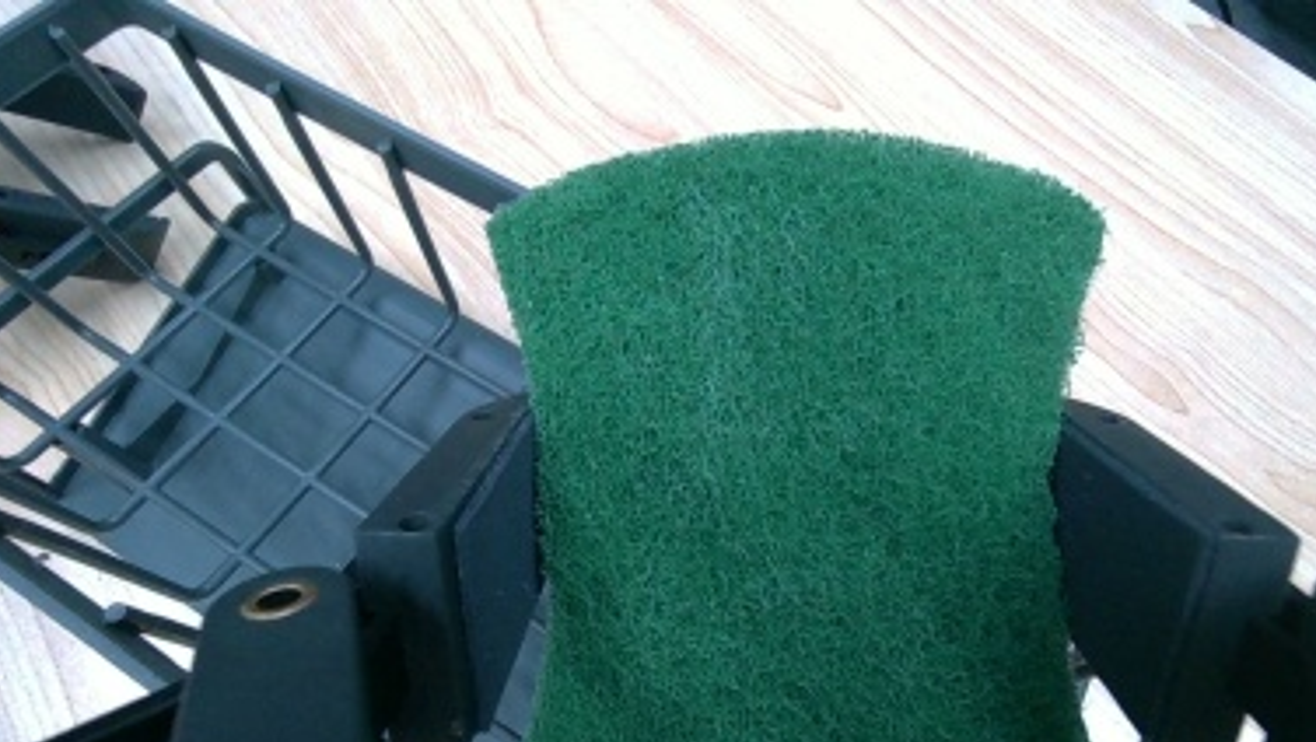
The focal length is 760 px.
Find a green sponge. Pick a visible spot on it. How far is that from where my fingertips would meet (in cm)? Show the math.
Where the fingertips would meet: at (783, 464), depth: about 11.2 cm
Green sponge: at (792, 295), depth: about 7.8 cm
Ahead = object depth - fingertip depth = 7.8 - 11.2 = -3.4 cm
Right of the fingertips: about -0.2 cm
Down from the fingertips: about -1.9 cm
Straight-line distance = sqrt(ahead^2 + right^2 + down^2) = sqrt((-3.4)^2 + (-0.2)^2 + (-1.9)^2) = 3.9 cm
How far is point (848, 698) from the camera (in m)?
0.078
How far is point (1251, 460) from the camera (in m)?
0.232
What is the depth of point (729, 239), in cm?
7.8
